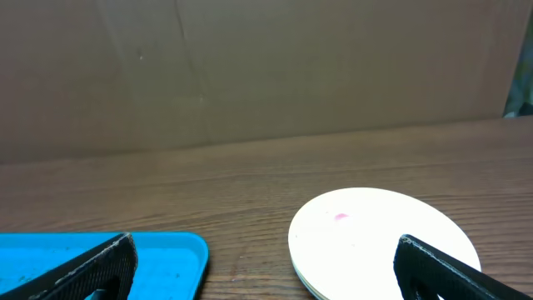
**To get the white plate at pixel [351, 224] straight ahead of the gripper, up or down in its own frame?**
Down

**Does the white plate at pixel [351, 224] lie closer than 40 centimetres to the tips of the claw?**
Yes

